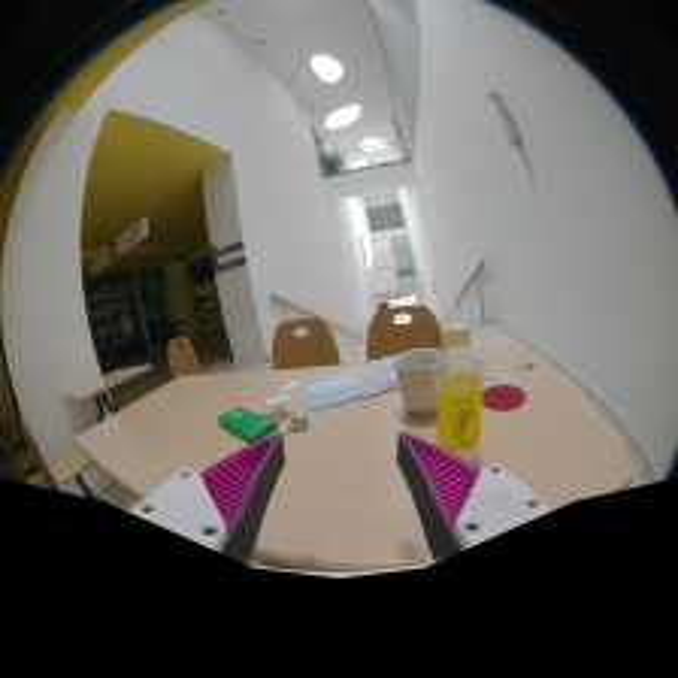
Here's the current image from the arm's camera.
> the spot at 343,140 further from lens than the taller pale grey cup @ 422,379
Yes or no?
Yes.
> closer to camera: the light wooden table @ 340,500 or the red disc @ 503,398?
The light wooden table.
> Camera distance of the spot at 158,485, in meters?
0.29 m.
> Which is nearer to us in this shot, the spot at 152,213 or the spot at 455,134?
The spot at 455,134.
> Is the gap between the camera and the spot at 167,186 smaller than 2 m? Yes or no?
No.
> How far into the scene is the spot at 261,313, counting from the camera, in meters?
3.66 m.
